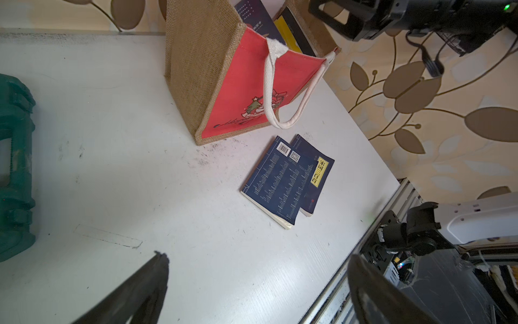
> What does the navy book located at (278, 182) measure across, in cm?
Just about 12.8 centimetres.
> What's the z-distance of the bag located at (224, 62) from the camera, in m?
The bag located at (224, 62) sits about 0.246 metres away.
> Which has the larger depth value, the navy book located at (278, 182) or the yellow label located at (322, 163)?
The more distant is the yellow label.
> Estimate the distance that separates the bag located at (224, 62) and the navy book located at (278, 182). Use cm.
It's about 26.0 centimetres.
